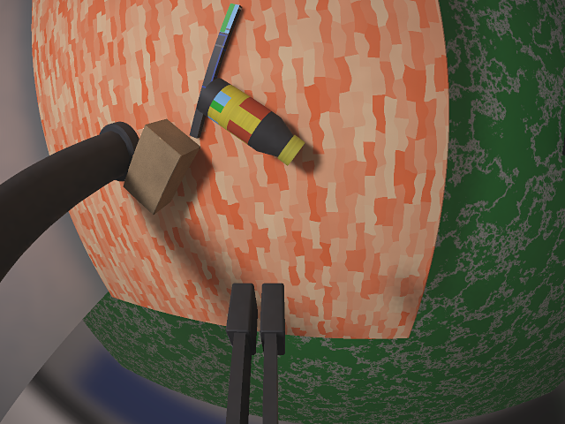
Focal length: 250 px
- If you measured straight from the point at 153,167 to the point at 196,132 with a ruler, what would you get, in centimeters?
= 6.7
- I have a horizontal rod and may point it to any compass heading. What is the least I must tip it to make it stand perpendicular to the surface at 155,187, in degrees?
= 90
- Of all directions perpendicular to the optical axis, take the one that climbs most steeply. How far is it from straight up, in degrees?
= 60
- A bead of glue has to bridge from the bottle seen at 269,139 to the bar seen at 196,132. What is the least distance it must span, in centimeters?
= 0.5
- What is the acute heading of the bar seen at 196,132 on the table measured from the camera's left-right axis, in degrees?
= 69
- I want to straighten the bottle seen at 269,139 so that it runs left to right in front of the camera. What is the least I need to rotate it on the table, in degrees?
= 34
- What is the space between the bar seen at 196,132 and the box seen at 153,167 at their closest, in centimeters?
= 0.6
